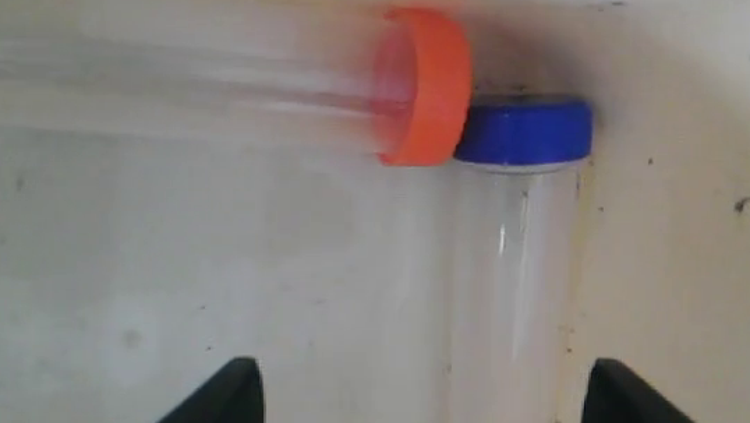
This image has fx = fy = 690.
**Question:** If the photo is rotated 180 degrees, on which side of the orange cap at [425, 53] does the orange-capped tube at [88, 56] appear, left or right?
**Answer:** right

**Question:** Moving from the orange-capped tube at [88, 56] to the blue cap at [524, 130], does the horizontal pixel coordinate increase?
**Answer:** yes

